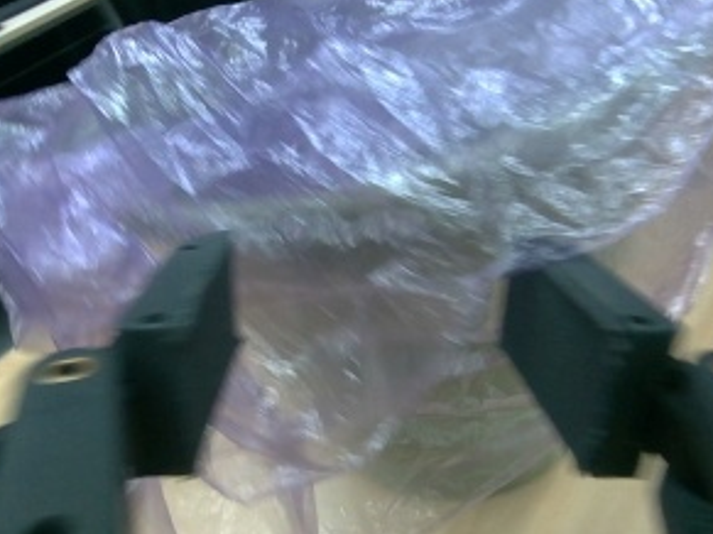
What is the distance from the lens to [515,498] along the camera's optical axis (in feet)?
0.825

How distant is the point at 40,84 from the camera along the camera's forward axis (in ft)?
5.832

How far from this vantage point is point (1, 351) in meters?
1.517

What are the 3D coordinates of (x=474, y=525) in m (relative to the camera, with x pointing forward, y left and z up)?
(0.248, -0.054, -0.119)

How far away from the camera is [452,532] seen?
248 millimetres

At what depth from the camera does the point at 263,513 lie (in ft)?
0.893

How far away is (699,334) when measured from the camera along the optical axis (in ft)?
0.946

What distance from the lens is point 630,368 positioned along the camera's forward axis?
73mm

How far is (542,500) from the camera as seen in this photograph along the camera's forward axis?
0.813ft

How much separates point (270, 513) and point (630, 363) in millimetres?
242

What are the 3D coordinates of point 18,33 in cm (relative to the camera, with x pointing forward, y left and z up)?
(128.4, 85.9, 59.5)

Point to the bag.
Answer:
(398, 192)
